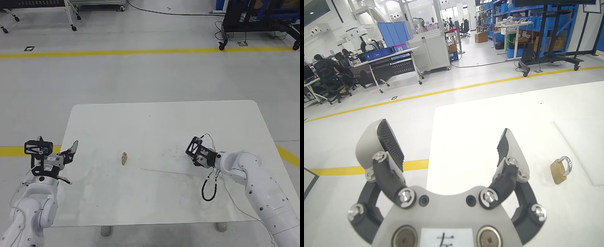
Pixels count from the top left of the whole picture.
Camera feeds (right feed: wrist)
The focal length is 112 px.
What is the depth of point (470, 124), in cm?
39.1
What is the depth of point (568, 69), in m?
1.935
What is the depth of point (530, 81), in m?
1.887
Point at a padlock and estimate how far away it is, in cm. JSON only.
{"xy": [559, 172], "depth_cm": 21.5}
